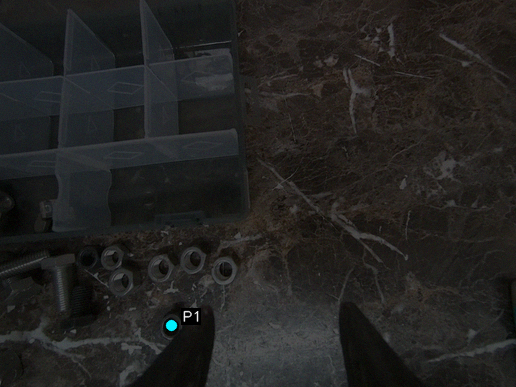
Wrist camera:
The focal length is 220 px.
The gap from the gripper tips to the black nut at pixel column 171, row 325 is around 0.162m.
